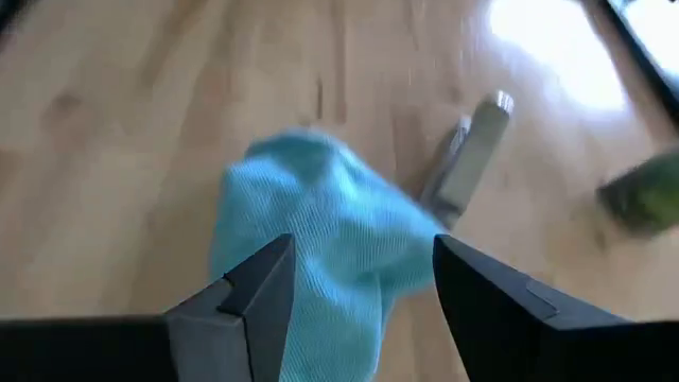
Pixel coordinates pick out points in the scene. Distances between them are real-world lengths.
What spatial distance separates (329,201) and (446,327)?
129 millimetres

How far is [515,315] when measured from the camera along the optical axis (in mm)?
65

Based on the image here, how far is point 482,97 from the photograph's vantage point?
384mm

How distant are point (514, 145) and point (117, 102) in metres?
0.368

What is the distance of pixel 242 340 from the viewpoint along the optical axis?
62 mm

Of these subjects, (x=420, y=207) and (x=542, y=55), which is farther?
(x=542, y=55)

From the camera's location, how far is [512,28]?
1.579ft

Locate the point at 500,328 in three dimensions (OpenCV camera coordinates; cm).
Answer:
(3.3, 2.8, 7.0)

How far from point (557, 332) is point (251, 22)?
0.381m

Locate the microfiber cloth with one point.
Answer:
(308,229)

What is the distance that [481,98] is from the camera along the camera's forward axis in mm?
383

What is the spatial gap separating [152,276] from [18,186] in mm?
107

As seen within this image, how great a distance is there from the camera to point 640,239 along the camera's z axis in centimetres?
33.1

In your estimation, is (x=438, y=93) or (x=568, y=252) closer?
(x=568, y=252)

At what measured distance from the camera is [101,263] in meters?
0.207

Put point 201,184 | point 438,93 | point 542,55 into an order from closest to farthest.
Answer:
1. point 201,184
2. point 438,93
3. point 542,55

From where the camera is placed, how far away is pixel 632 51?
1.744 ft

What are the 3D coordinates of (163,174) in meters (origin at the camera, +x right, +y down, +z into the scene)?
(-0.126, -0.013, 0.246)
